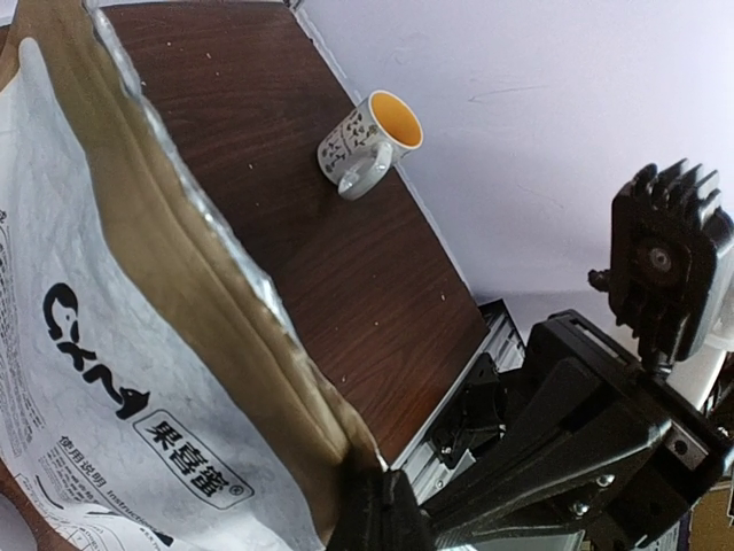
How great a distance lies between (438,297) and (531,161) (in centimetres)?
25.5

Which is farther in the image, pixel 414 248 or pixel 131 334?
pixel 414 248

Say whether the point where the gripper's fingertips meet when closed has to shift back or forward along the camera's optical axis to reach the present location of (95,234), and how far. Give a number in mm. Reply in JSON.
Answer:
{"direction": "back", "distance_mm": 21}

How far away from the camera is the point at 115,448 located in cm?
8.7

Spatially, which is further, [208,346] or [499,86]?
[499,86]

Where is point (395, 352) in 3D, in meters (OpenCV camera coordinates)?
(0.023, 0.084, 0.493)

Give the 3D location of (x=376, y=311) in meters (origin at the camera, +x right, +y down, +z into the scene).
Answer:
(0.000, 0.031, 0.492)

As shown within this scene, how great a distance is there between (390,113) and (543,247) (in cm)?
32.0

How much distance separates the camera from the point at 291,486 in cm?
9.8

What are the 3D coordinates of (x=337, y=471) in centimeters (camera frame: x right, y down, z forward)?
(-1.0, 4.7, 9.2)

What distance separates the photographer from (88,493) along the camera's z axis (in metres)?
0.088

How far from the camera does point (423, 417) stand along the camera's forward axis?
490 millimetres

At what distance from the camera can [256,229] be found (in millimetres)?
408

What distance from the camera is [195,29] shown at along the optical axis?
0.422 metres

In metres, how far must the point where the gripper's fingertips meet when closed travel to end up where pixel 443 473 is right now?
0.441

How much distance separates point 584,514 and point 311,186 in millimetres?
452

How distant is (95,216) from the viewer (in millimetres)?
71

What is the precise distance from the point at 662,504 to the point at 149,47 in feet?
2.022

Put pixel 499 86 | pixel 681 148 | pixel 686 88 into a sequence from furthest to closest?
1. pixel 499 86
2. pixel 681 148
3. pixel 686 88

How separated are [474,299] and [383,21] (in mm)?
518

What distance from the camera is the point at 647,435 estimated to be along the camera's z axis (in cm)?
10.1

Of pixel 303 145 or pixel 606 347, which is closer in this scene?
pixel 606 347

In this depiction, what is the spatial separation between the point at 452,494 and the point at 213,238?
10.1cm

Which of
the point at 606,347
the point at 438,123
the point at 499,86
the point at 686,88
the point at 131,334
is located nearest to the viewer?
the point at 131,334

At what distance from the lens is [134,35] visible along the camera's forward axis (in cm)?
35.6

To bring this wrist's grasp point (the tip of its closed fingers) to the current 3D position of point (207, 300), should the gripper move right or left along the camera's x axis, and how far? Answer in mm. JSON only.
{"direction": "left", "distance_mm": 37}

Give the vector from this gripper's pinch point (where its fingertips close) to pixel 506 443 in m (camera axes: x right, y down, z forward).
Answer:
(0.042, -0.001, 0.024)
